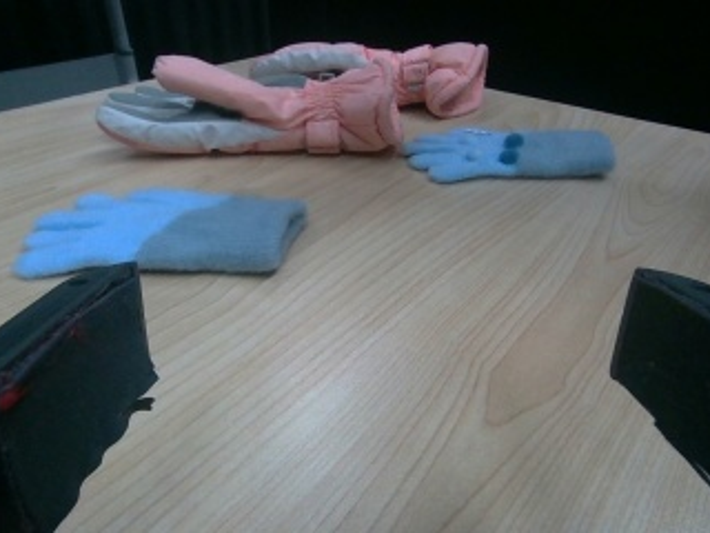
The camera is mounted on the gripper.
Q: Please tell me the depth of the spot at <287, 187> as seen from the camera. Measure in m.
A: 0.297 m, roughly.
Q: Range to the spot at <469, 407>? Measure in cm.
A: 16.3 cm.
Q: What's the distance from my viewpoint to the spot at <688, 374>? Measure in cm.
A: Depth: 7.4 cm.
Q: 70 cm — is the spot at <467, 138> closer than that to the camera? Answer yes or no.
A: yes
